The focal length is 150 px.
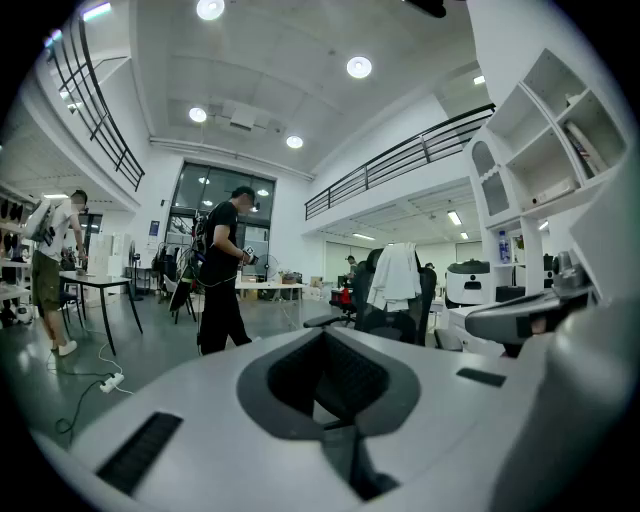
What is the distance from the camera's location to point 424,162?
7.616 feet

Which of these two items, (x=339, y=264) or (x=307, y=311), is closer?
(x=307, y=311)

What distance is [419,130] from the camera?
2.322m

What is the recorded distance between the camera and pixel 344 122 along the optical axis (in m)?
3.356

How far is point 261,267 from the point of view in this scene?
14.466 ft

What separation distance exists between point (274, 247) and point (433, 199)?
450.3cm

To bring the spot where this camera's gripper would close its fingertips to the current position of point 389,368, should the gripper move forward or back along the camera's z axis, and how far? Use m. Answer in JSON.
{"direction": "back", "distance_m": 0.055}

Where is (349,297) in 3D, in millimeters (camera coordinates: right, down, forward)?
(442, 653, 2327)

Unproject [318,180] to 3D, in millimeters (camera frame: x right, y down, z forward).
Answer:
(-105, -2658, 4986)

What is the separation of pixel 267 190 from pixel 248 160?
3.802 feet

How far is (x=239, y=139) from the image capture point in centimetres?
348.2

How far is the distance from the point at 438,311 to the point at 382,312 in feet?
4.774

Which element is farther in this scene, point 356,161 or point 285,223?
point 285,223

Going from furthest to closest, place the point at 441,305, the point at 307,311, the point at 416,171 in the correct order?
the point at 307,311 > the point at 416,171 > the point at 441,305

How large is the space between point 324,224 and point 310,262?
61.11 inches

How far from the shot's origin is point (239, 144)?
362.5cm

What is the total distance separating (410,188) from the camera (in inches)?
96.17

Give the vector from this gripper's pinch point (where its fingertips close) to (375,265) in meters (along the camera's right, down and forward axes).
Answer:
(0.356, 0.009, 0.878)

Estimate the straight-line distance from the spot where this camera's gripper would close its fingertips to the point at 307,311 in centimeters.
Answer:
341.8

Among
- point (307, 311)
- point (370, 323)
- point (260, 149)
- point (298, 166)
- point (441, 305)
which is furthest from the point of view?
point (298, 166)

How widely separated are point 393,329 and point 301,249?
4.596 metres

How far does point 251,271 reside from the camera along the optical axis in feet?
13.890

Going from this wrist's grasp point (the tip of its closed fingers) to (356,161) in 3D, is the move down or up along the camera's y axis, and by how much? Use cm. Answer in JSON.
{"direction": "up", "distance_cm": 263.6}

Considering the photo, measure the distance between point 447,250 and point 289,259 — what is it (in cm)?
515.4

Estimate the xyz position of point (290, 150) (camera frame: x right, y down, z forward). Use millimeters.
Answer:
(-1003, -3434, 4285)

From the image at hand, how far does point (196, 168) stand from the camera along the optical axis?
3401mm

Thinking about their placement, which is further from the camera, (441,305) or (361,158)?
(361,158)
